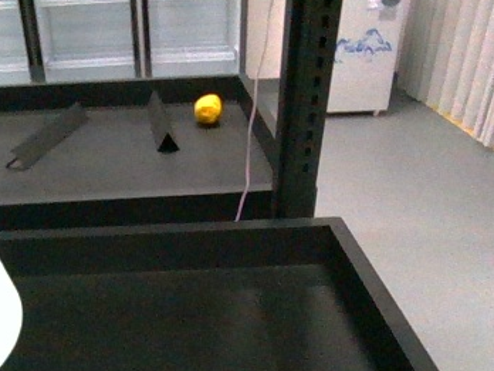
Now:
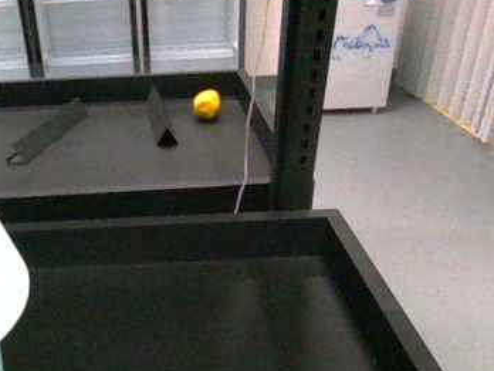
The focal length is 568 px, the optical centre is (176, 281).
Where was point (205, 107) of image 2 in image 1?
[206, 112]
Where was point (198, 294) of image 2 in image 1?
[198, 304]
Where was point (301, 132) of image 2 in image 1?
[304, 140]
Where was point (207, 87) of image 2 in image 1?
[209, 91]
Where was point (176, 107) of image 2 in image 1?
[177, 112]
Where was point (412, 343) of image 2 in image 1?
[417, 356]
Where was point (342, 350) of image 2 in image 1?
[346, 362]
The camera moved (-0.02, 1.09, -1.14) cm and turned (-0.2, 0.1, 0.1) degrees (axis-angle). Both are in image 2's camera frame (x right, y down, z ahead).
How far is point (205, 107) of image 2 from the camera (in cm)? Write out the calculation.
Same point in image 1: (206, 112)
Lens distortion: small
Corrected for the turn = (206, 112) rotated by (0.2, -0.1, -0.1) degrees = (205, 110)
Disparity in y = 110 - 107 = 3 px, too small to triangulate
Depth ≈ 139.0 cm
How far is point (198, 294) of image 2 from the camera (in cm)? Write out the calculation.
Same point in image 1: (198, 304)
Lens distortion: small
Corrected for the turn = (198, 304) rotated by (0.2, -0.1, -0.1) degrees = (197, 302)
Disparity in y = 302 - 294 = 8 px, too small to triangulate
Depth ≈ 81.0 cm
